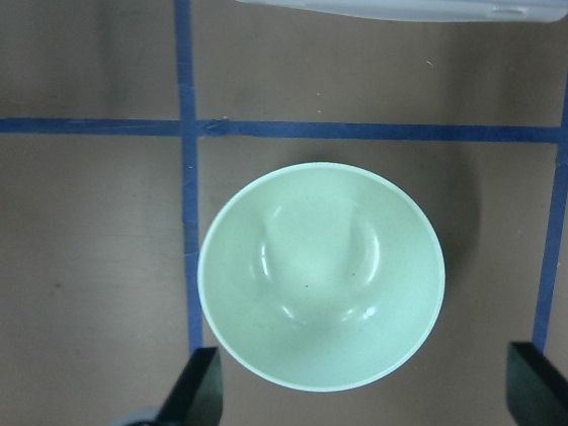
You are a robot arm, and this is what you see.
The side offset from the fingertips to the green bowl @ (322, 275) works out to 1.5 cm left.
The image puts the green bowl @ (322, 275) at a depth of 31.0 cm.
